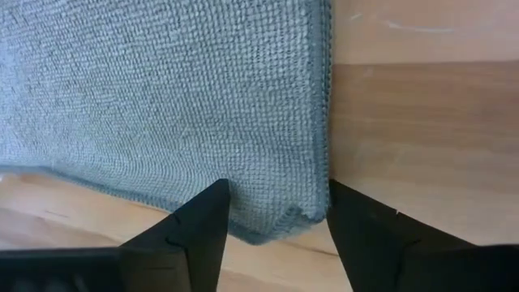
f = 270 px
Aiming the tool tip at the towel at pixel (280, 218) without moving forward requires 1 mm to the left and 14 mm down.
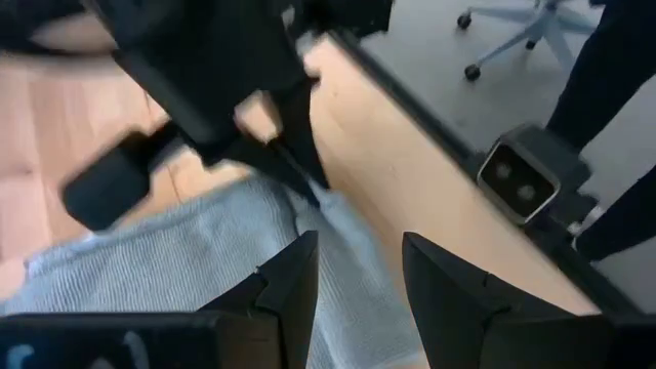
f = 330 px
Aiming the tool tip at the grey towel at pixel (165, 260) without moving forward requires 119 mm to the left and 63 mm down.
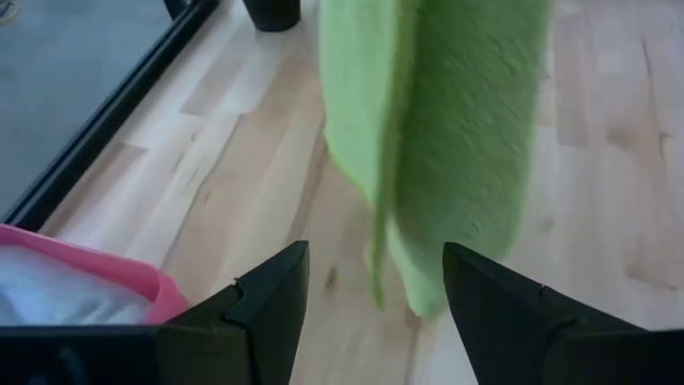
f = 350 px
Aiming the tool tip at the green towel at pixel (449, 139) without moving forward requires 28 mm to the right and 31 mm up.
